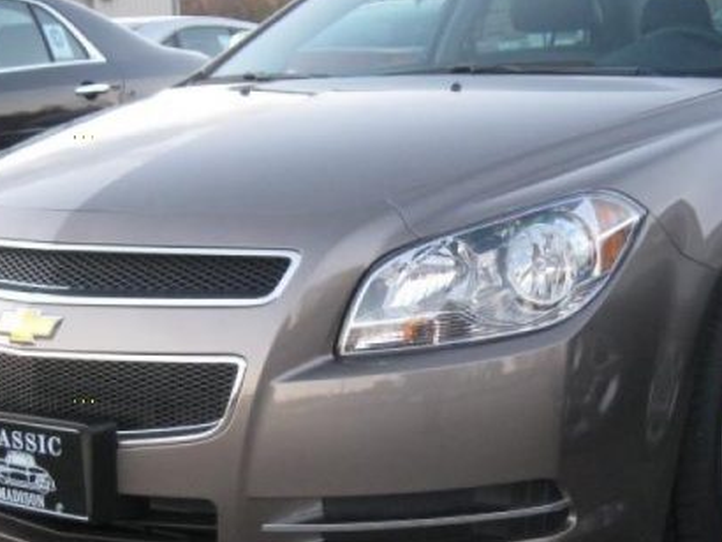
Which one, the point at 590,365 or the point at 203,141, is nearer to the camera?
the point at 590,365

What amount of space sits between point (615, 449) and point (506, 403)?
0.25 m

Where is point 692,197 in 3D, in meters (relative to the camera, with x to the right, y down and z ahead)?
(0.65, -0.14, 2.70)

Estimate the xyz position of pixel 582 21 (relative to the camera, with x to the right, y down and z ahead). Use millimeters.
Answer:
(582, -655, 3659)

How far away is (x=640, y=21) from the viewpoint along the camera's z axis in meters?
3.59

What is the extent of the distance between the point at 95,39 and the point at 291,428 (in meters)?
4.96

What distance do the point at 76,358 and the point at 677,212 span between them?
3.80 feet

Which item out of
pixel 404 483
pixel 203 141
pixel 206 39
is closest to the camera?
pixel 404 483

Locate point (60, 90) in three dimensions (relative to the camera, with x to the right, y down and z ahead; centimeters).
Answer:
(-140, -84, 660)

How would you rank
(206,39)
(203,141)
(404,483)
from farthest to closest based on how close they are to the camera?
(206,39), (203,141), (404,483)

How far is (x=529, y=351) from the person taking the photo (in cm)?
239

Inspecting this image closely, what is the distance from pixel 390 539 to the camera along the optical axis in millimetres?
2456

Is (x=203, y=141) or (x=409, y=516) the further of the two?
(x=203, y=141)

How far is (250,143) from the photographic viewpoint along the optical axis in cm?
299

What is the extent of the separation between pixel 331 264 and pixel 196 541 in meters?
0.57

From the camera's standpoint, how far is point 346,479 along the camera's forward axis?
2416 millimetres

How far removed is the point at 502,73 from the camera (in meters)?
3.52

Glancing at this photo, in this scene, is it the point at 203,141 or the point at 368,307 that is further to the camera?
the point at 203,141

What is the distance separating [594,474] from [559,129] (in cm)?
76

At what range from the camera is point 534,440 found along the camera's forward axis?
240 centimetres

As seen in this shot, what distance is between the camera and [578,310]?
2437 mm

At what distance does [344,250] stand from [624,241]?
0.52 metres

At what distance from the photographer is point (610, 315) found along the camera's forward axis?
2.46 m
